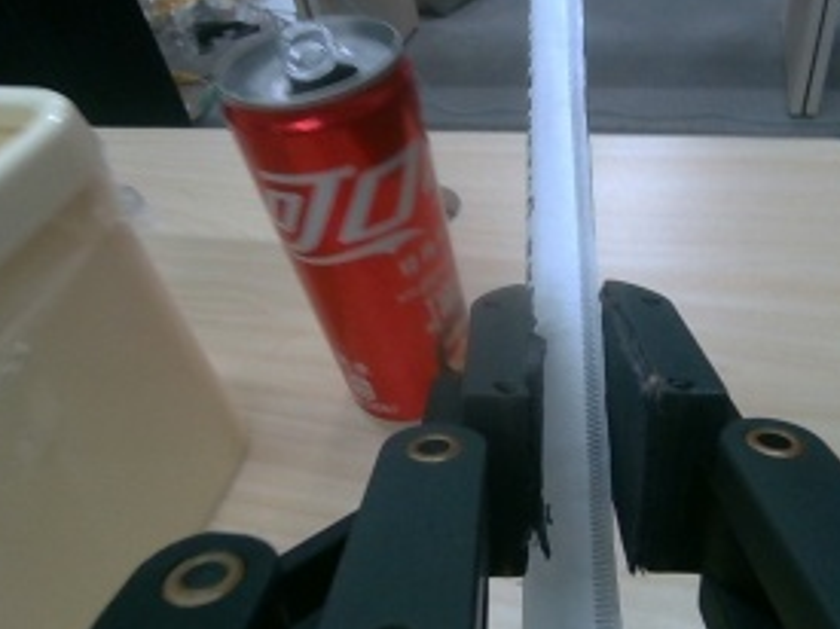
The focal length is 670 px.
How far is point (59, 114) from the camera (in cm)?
17.8
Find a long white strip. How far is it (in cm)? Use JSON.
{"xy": [563, 288], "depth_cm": 10.0}
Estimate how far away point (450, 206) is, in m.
0.380
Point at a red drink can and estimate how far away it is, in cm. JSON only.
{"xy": [346, 215], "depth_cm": 19.6}
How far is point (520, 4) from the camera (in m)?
2.211
